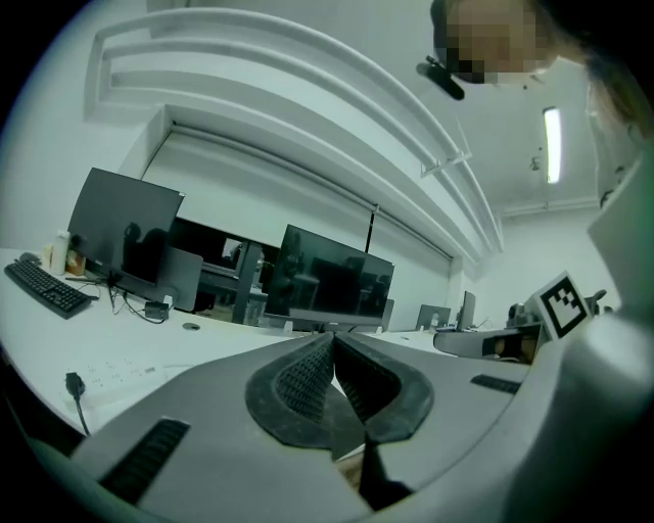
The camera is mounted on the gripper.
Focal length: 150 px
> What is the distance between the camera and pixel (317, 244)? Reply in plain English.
Pixel (317, 244) is at a depth of 61.0cm.
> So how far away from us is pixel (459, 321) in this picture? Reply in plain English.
Relative to the camera, pixel (459, 321) sits at a depth of 101.2cm.
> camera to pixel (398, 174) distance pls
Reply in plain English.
In this image, the depth of pixel (398, 174) is roughly 108.8cm.
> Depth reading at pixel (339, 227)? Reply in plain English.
Relative to the camera, pixel (339, 227) sits at a depth of 115.3cm.
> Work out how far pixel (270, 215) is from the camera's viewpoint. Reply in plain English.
Pixel (270, 215) is at a depth of 91.8cm.
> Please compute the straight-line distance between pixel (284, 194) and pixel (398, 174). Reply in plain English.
The straight-line distance between pixel (284, 194) and pixel (398, 174) is 89.5cm.
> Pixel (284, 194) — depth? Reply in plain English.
Pixel (284, 194) sits 95.9cm from the camera.
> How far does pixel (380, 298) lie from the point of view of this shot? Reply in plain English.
The distance between the lens and pixel (380, 298) is 77.5cm.
